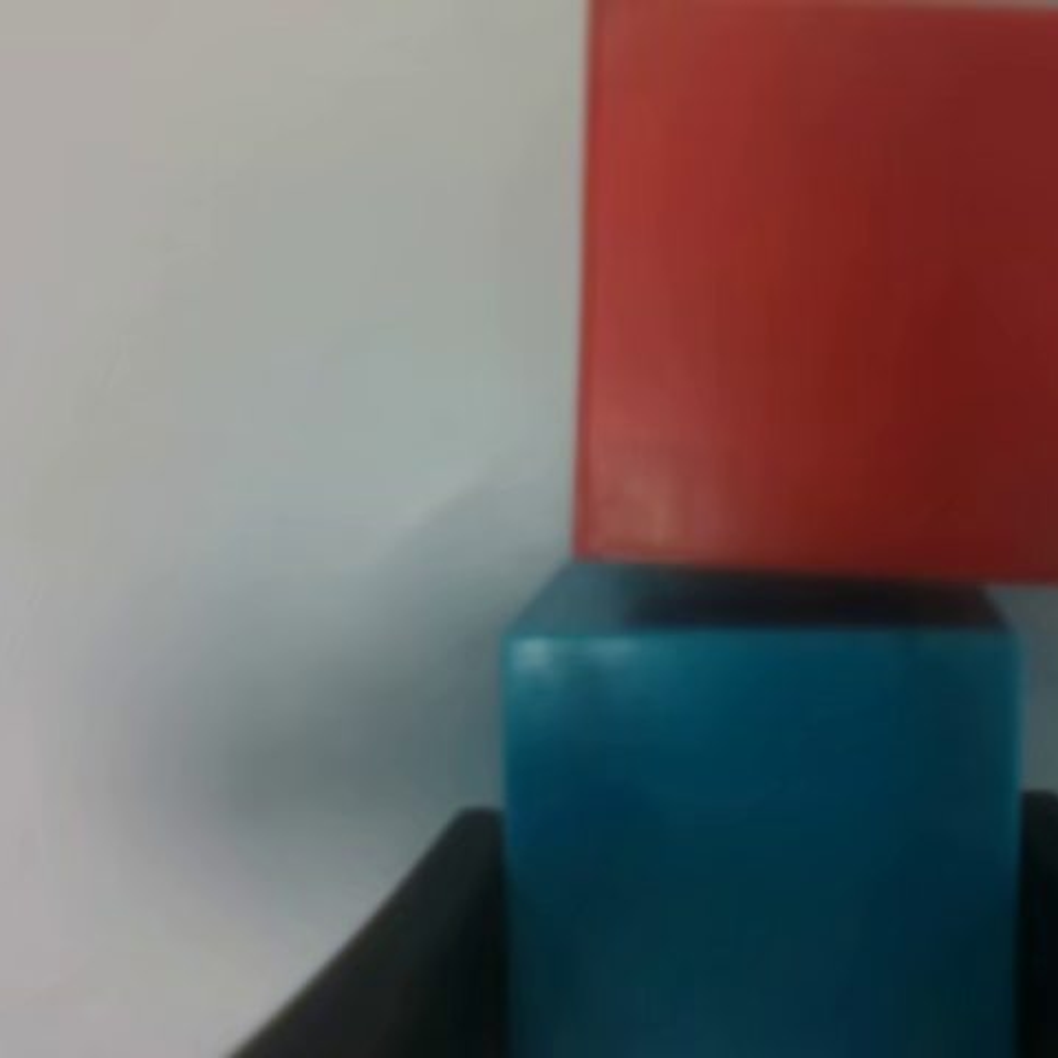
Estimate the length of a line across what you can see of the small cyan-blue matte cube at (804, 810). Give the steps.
Actual size ≈ 4.1 cm
Edge pixels: (505, 810), (1019, 810)
Size in the image = 1019 − 505 = 514 px
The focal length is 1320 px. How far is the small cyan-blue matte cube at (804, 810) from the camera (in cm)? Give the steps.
Distance = focal length × actual size / size in the image = 1320 × 4.1 / 514 = 10.5 cm
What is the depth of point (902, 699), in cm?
10.5
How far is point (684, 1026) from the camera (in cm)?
10.7
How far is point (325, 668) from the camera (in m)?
0.141
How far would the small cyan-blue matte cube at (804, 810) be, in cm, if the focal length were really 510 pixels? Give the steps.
Distance = focal length × actual size / size in the image = 510 × 4.1 / 514 = 4.1 cm
